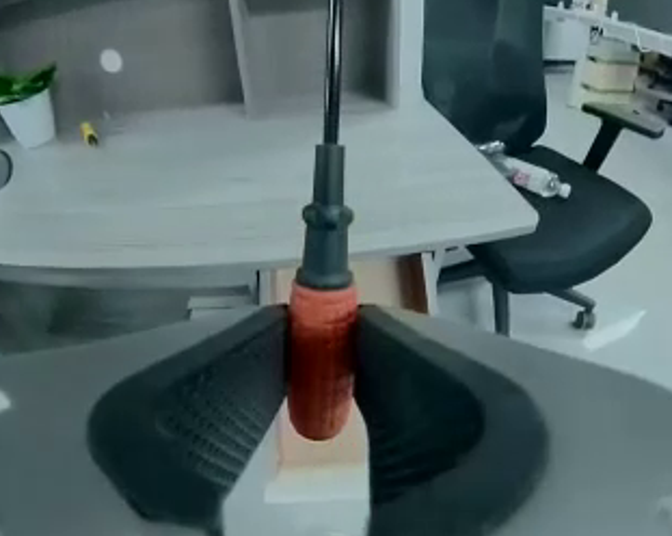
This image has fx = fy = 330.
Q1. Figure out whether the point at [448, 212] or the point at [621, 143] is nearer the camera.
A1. The point at [448, 212]

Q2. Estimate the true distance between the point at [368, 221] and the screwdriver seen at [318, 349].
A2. 22.2 cm

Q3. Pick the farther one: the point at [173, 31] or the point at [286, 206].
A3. The point at [173, 31]

